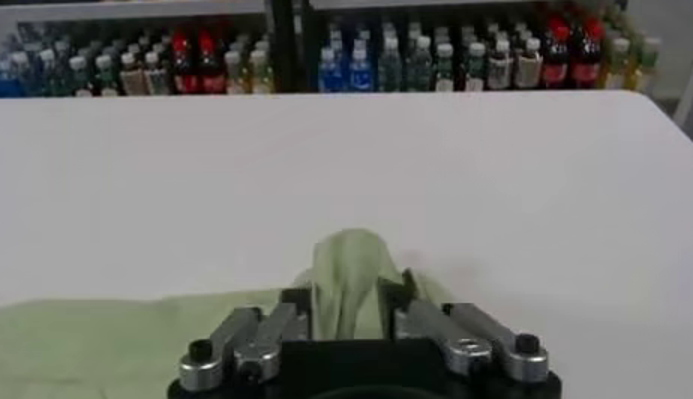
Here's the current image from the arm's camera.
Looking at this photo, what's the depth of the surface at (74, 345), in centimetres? 30.2 cm
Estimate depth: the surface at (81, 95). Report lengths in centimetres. 135.7 cm
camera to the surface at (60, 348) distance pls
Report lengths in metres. 0.301 m
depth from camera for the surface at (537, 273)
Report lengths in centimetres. 34.2 cm
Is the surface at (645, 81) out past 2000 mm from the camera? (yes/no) no
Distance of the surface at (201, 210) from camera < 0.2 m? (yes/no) no
